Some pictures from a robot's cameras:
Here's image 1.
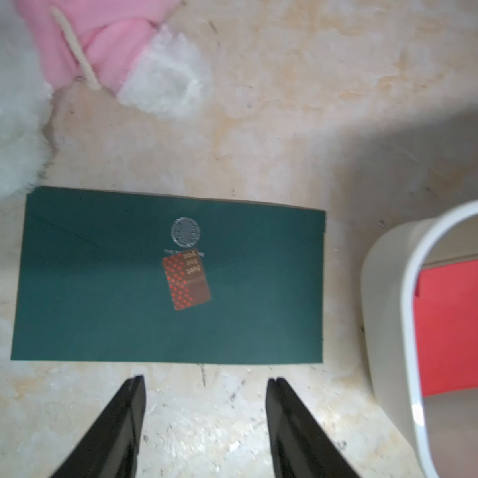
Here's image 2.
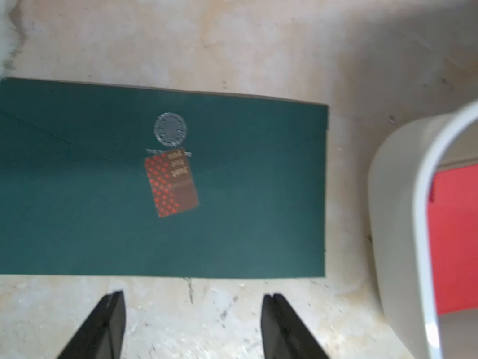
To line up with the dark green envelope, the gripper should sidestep left.
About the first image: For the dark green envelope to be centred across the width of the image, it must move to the right.
